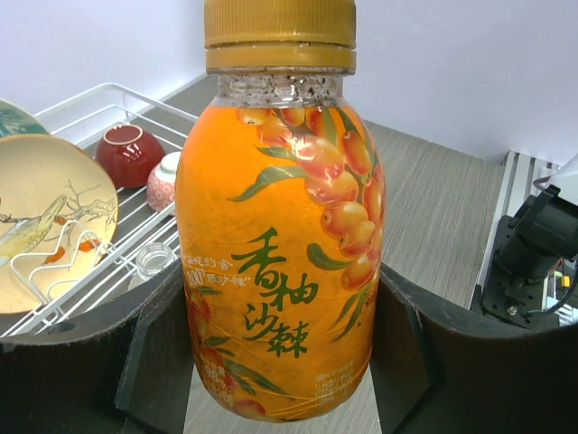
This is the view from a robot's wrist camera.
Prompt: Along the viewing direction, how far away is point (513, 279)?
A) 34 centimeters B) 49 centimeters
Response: B

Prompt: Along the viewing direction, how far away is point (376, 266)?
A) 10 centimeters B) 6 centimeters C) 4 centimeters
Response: A

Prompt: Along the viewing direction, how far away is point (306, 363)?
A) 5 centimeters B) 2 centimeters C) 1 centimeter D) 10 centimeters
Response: D

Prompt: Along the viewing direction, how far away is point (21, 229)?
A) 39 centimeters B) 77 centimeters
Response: A

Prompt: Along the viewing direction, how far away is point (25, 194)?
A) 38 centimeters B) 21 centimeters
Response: A

